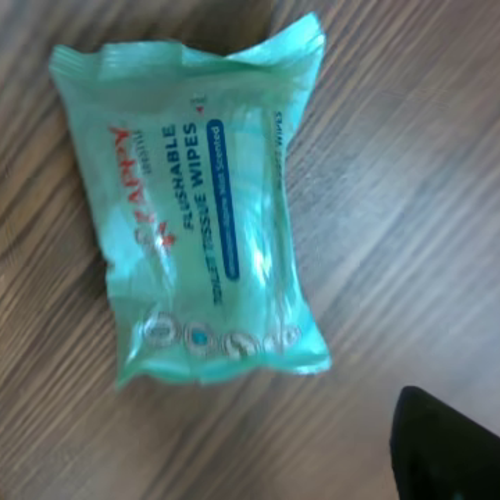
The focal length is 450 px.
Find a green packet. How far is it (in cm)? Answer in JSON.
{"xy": [186, 113], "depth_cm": 12.6}
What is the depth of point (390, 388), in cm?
23.6
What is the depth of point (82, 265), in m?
0.185
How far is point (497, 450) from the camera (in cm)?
6.9
